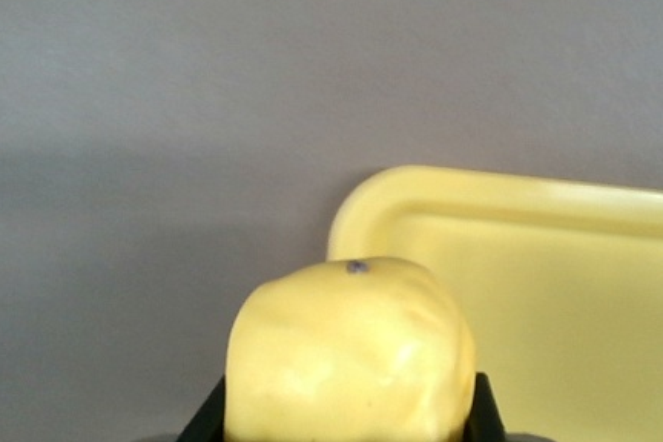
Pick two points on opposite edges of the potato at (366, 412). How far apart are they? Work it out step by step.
Actual size ≈ 5.4 cm
Edge pixels: (224, 412), (470, 412)
Size in pixels = 470 − 224 = 246 px
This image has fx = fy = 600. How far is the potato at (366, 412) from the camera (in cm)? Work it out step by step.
Depth = focal length × actual size ÷ size in pixels = 600 × 5.4 ÷ 246 = 13.2 cm
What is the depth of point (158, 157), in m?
0.275
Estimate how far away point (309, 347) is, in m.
0.126
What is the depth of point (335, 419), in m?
0.123
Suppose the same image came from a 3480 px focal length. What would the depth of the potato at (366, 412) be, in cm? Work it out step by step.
Depth = focal length × actual size ÷ size in pixels = 3480 × 5.4 ÷ 246 = 76.4 cm
